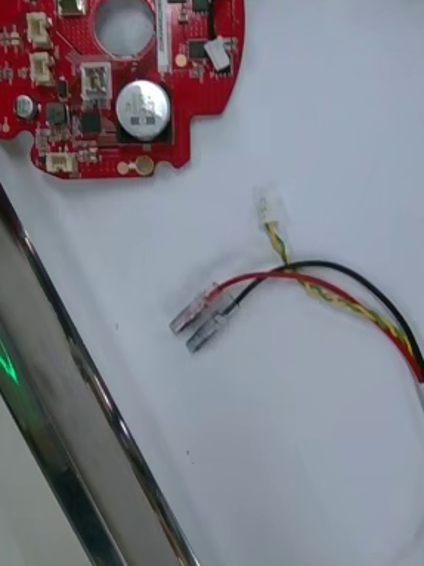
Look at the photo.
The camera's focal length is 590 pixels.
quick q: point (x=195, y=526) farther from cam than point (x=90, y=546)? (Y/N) Y
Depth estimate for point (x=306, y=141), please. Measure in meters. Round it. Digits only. 0.19
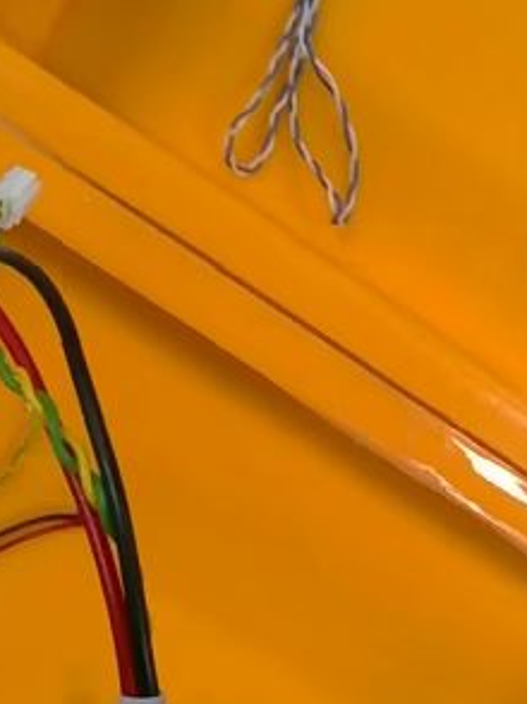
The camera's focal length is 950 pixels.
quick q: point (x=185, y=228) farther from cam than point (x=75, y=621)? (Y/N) N
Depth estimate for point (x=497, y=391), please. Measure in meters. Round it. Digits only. 0.24
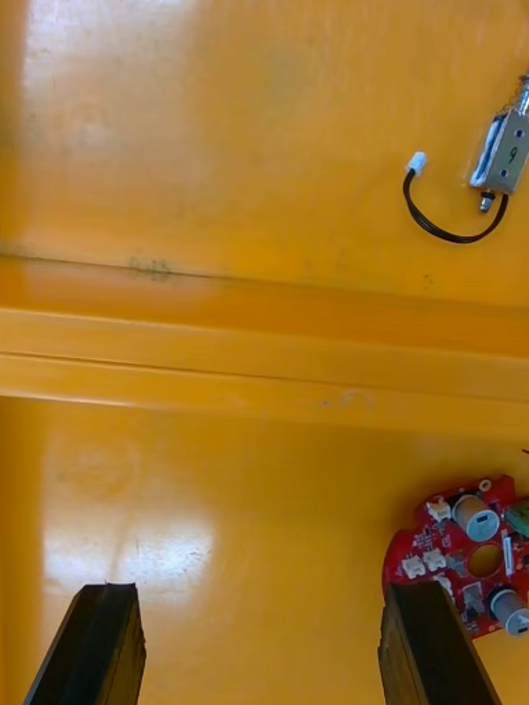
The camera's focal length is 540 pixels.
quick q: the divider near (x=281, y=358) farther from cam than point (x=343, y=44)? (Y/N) N
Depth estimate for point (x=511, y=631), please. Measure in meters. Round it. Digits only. 0.26
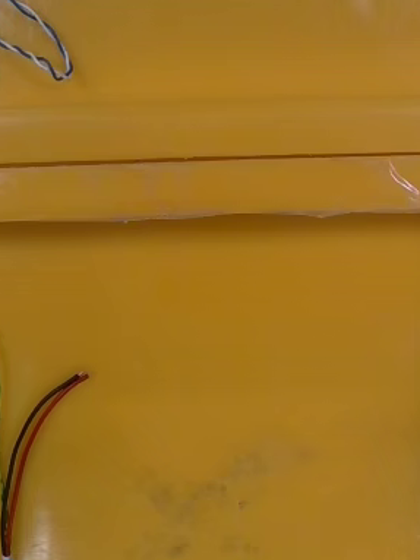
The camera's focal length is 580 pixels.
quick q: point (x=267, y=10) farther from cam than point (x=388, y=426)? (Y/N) N
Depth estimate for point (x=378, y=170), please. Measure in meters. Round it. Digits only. 0.16
